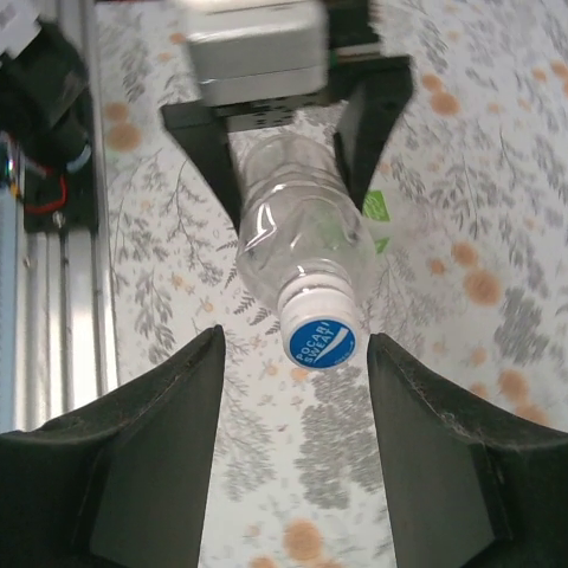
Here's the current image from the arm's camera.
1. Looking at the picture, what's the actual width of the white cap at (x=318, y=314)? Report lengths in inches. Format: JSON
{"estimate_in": 1.1}
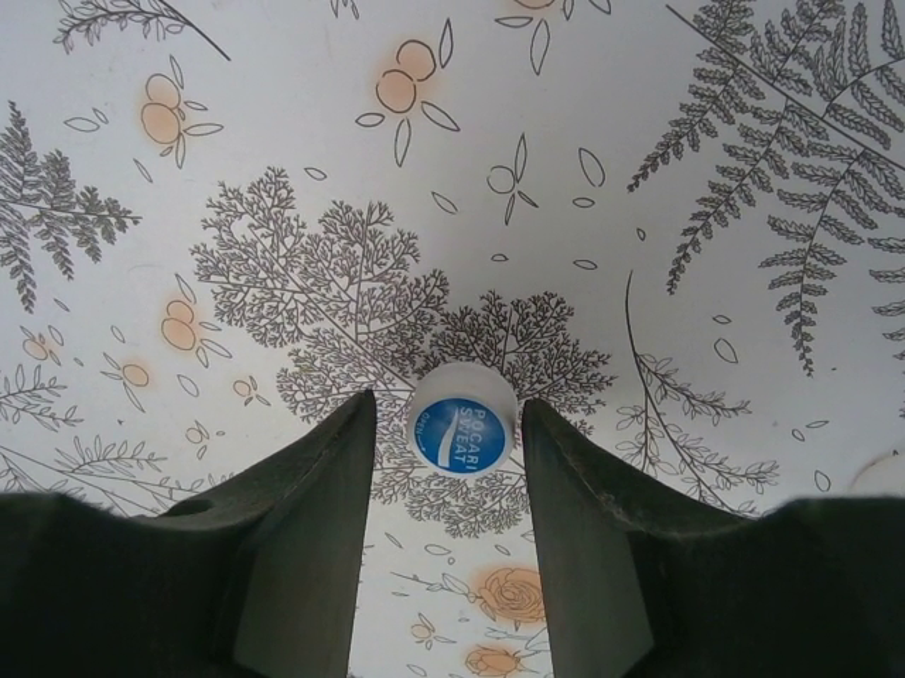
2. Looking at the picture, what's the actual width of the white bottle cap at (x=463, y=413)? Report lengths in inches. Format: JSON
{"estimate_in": 1.1}
